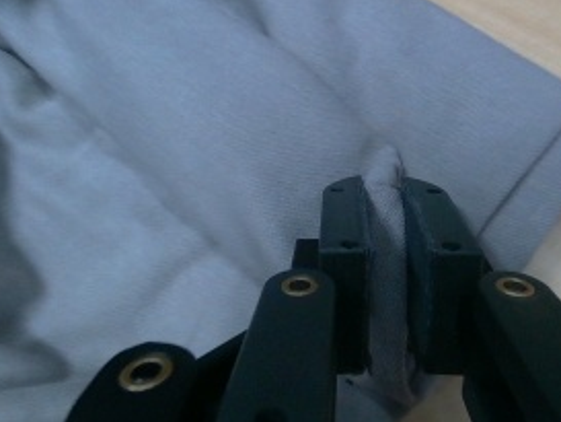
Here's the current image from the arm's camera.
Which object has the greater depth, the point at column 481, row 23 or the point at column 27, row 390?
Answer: the point at column 481, row 23
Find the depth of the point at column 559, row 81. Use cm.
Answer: 9.6cm
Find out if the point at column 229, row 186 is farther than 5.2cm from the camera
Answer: yes
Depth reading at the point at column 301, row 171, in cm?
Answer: 9.8cm
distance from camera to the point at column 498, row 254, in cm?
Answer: 8.8cm
